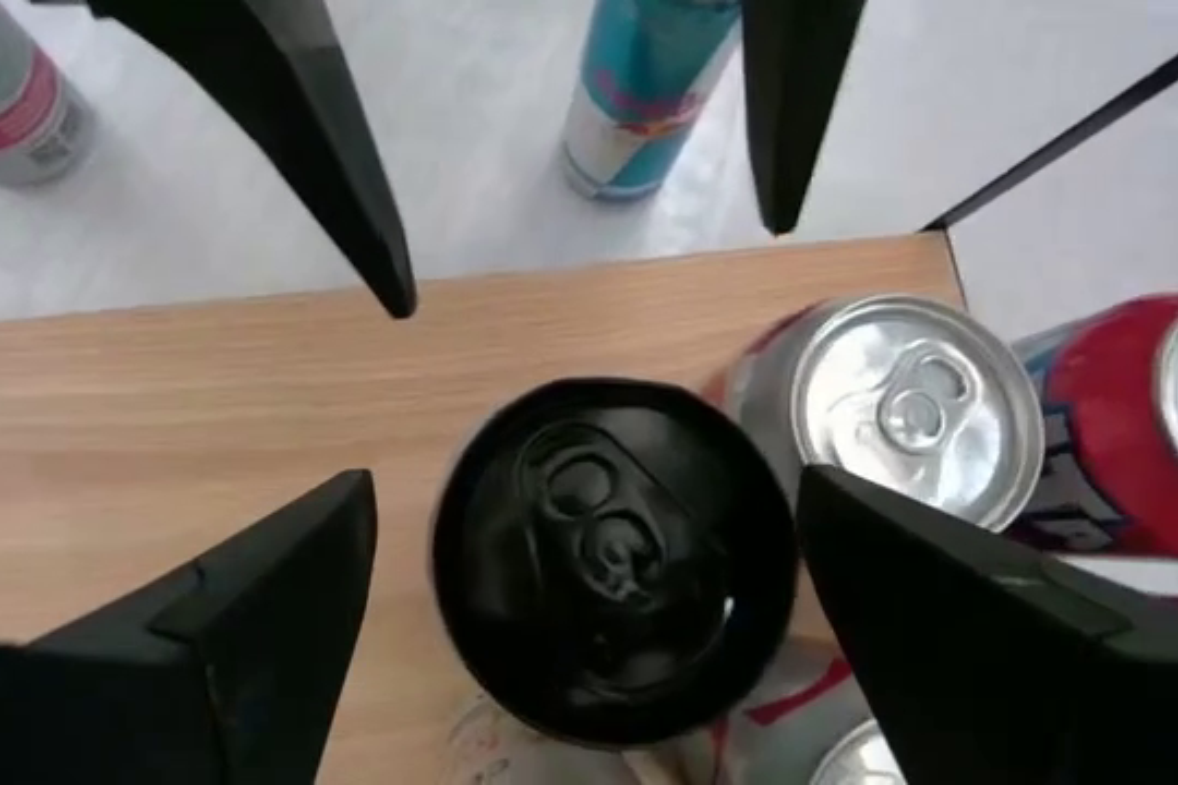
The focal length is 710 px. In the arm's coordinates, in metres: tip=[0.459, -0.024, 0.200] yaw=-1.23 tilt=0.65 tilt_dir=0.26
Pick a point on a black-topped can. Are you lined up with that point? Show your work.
Black-topped can: pixel (611, 557)
Going straight down, the gripper lands at: (585, 511)
Error right in the picture ~ 0.003 m
Error up in the picture ~ -0.007 m
Picture right, in the arm's axes = (cos(yaw), sin(yaw)) = (cos(-1.23), sin(-1.23)) = (0.334, -0.942)
Picture up, in the arm's axes = (-sin(yaw), cos(yaw)) = (0.942, 0.334)
Move = error right * picture right + error up * picture up = 0.003 * (0.334, -0.942) + (-0.007) * (0.942, 0.334) = (-0.006, -0.005) m
Goal = tip + move = (0.459, -0.024) + (-0.006, -0.005) = (0.453, -0.029) m
Distance to move = sqrt((-0.006)**2 + (-0.005)**2) = 0.008 m
Lined up (within 0.02 m)? 0.008 < 0.02, so yes
